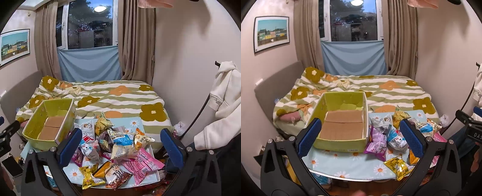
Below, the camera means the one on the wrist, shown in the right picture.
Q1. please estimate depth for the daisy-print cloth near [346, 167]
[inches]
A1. 11.5 in

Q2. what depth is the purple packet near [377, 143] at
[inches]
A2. 12.6 in

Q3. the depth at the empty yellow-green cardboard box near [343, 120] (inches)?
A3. 20.1 in

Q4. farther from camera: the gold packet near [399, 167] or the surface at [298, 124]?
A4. the surface at [298, 124]

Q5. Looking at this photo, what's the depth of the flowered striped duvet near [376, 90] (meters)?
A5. 1.145 m

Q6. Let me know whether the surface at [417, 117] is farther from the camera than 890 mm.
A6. nope

